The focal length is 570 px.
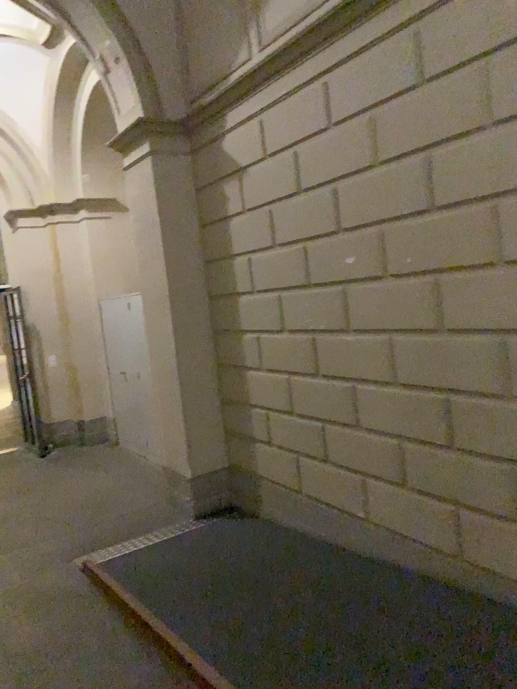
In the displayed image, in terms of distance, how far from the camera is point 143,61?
14.2 ft

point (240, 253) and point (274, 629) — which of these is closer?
point (274, 629)

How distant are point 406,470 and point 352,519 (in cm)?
62

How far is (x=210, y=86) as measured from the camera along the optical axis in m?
4.23

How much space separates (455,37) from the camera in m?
2.40

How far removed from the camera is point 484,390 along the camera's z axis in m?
2.52

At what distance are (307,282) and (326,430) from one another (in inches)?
36.4

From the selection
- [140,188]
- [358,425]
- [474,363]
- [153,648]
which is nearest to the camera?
[474,363]

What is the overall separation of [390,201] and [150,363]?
9.00ft

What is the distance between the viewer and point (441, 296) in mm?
2652

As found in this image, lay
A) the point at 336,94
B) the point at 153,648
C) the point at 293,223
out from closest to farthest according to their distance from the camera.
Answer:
the point at 153,648 < the point at 336,94 < the point at 293,223

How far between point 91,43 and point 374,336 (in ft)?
10.3

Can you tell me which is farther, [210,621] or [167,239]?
[167,239]

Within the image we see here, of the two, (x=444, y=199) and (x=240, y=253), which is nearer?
(x=444, y=199)

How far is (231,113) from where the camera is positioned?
13.1ft

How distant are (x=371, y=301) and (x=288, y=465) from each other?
4.85 feet

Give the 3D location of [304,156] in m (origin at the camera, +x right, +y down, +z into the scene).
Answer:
(0.28, -1.07, 3.37)

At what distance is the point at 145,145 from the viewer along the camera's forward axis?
14.2ft

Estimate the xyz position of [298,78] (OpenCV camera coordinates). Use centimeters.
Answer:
(24, -150, 331)

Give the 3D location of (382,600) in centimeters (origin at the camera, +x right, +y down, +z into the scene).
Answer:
(60, 127, 275)

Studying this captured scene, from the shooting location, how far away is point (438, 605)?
103 inches

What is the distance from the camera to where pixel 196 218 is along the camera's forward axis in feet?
14.9

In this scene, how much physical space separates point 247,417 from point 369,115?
2.38 metres
